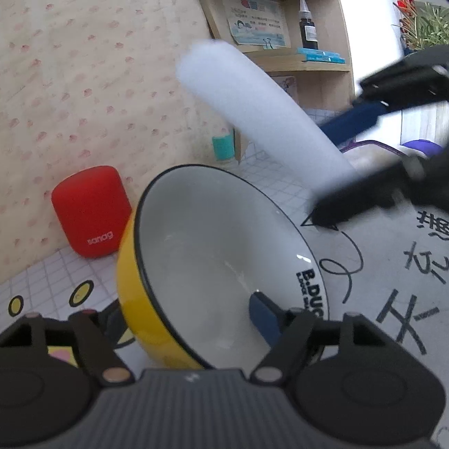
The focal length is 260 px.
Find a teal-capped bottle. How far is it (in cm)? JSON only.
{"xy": [223, 147], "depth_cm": 32.6}
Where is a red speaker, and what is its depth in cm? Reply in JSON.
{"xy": [92, 211], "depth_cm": 22.9}
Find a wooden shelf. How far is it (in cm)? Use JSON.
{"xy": [307, 66], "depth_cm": 23.4}
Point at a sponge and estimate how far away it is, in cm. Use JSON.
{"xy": [256, 114], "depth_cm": 8.4}
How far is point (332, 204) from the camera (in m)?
0.09
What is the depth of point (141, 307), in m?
0.08
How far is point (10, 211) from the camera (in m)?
0.24
